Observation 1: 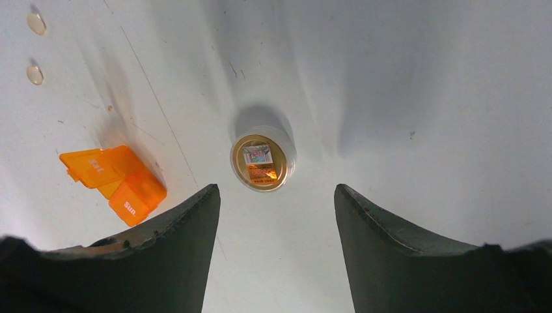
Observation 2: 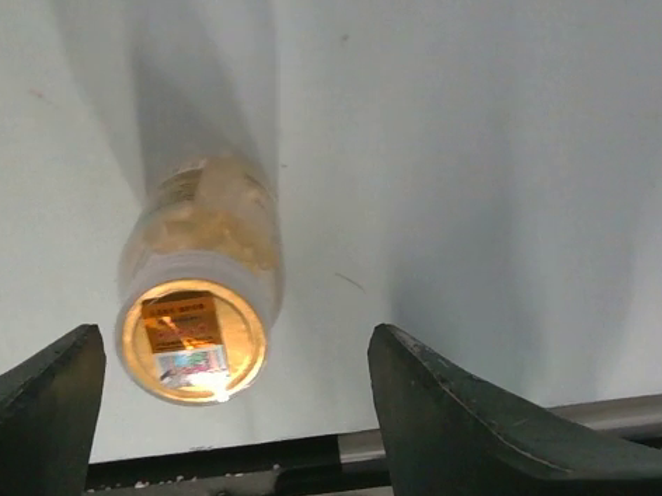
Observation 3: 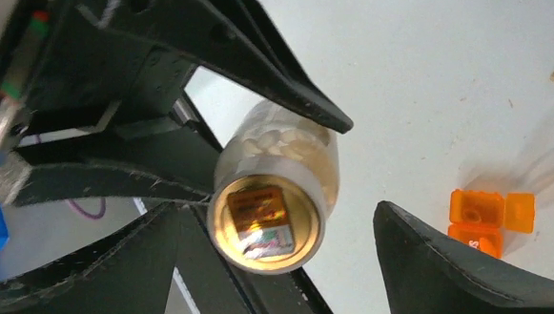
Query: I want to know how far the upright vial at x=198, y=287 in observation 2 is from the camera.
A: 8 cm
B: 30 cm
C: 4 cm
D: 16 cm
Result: D
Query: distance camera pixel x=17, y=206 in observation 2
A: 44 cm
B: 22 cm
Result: B
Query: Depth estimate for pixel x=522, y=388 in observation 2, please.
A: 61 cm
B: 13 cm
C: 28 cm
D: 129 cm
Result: C
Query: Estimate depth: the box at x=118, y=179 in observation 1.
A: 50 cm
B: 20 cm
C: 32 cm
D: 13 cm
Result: B
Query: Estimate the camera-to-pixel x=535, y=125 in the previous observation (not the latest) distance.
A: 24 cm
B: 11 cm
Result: A
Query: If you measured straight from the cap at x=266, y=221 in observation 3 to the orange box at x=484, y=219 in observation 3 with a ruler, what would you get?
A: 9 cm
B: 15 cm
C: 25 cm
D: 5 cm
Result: C
